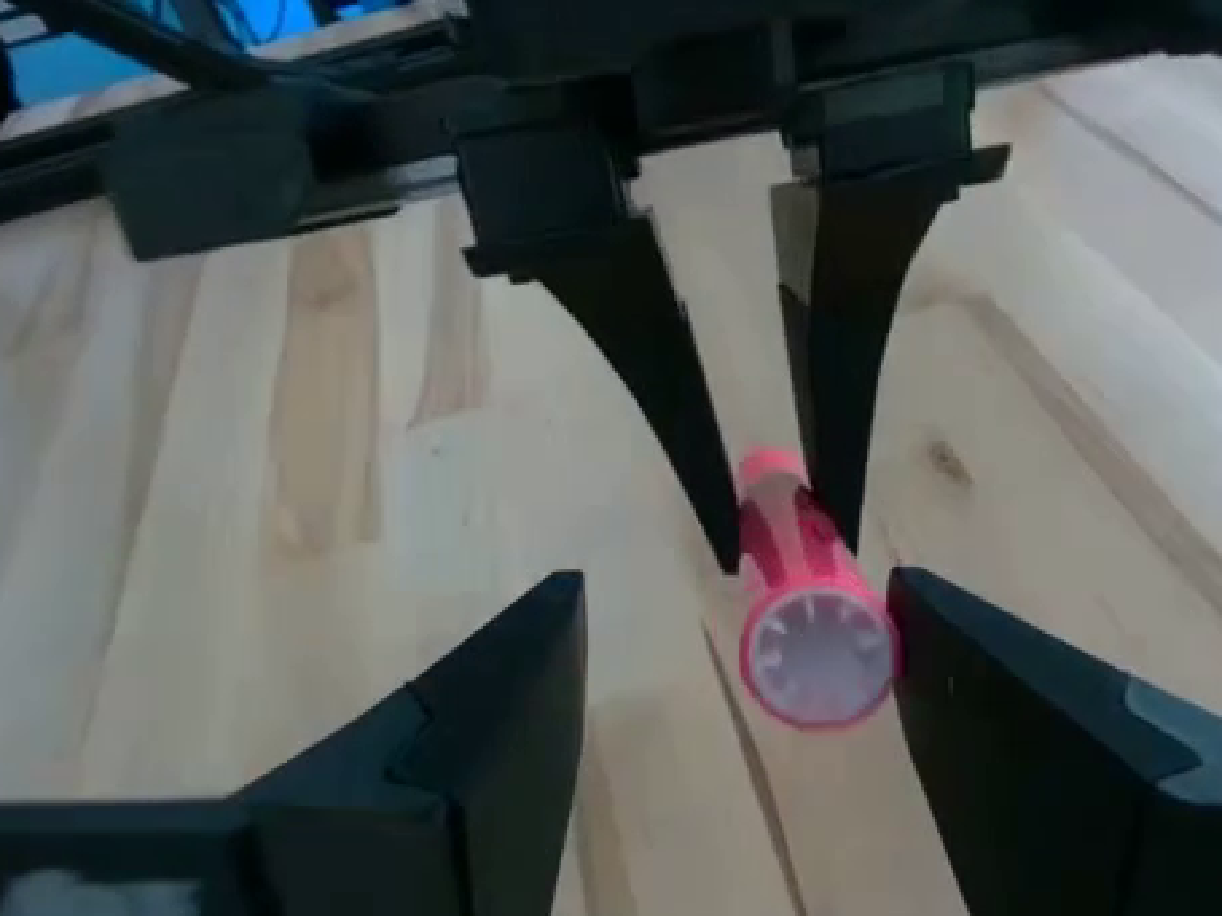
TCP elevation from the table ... 11 cm
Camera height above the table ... 20 cm
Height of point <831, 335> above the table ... 10 cm
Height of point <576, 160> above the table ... 14 cm
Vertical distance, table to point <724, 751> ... 0 cm
